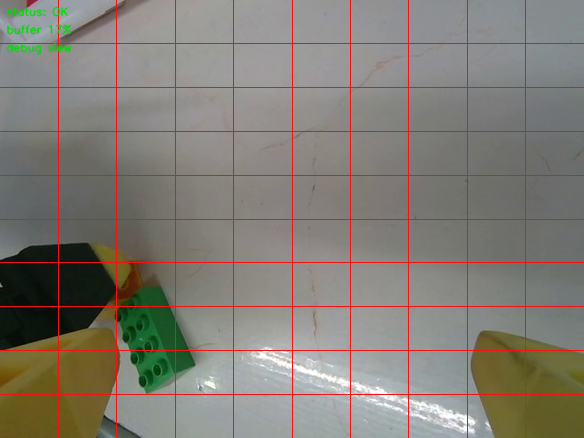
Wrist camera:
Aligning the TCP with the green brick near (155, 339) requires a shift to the left.
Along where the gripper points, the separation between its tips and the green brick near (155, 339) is 105 millimetres.
